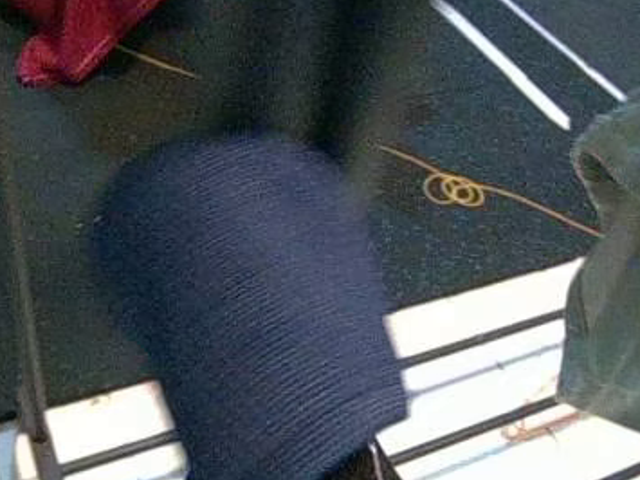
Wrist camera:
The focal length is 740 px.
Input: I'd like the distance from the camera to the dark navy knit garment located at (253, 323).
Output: About 74 mm.
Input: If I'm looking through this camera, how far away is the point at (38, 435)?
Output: It's about 768 mm away.
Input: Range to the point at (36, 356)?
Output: 671 mm from the camera.
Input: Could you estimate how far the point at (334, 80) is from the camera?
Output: The point at (334, 80) sits about 104 mm away.
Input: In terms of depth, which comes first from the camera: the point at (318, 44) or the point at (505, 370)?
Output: The point at (318, 44) is closer to the camera.
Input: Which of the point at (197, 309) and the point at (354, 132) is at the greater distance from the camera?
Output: The point at (354, 132) is further away.
